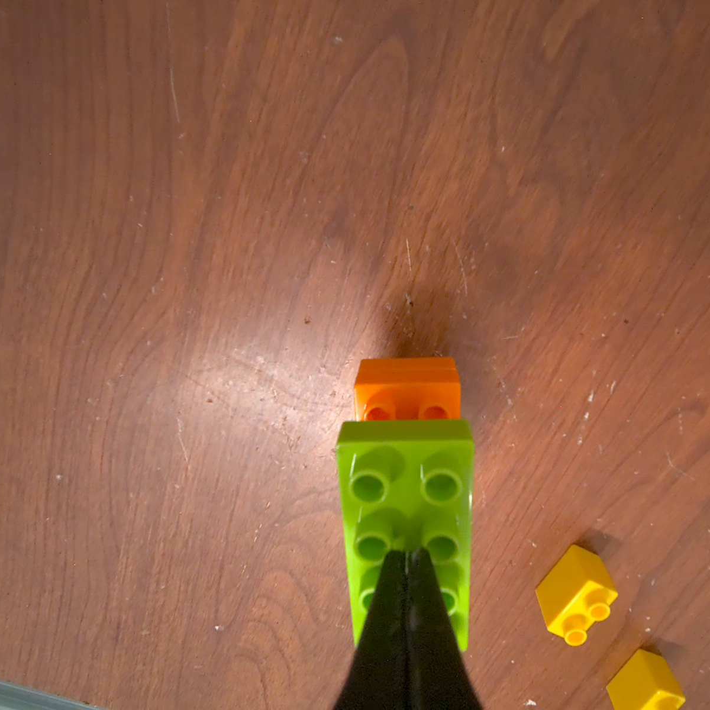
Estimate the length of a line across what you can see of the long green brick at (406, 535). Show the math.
True span ≈ 3.0 cm
Endpoints: (345, 535), (471, 535)
Span in the image = 471 − 345 = 126 px
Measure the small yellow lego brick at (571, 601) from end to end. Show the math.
True span ≈ 3.6 cm
Endpoints: (548, 629), (603, 565)
Span in the image = √((603 − 548)² + (629 − 565)²) = 84 px
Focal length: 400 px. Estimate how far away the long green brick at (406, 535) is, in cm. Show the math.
Depth = focal length × true span / span in the image = 400 × 3.0 / 126 = 9.5 cm
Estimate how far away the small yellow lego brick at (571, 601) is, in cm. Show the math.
Depth = focal length × true span / span in the image = 400 × 3.6 / 84 = 17.1 cm
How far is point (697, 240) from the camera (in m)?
0.141
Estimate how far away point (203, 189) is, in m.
0.137
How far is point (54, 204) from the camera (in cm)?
14.0
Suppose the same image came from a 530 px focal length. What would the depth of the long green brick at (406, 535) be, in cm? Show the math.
Depth = focal length × true span / span in the image = 530 × 3.0 / 126 = 12.6 cm
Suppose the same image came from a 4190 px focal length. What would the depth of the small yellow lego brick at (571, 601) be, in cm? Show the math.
Depth = focal length × true span / span in the image = 4190 × 3.6 / 84 = 179.6 cm
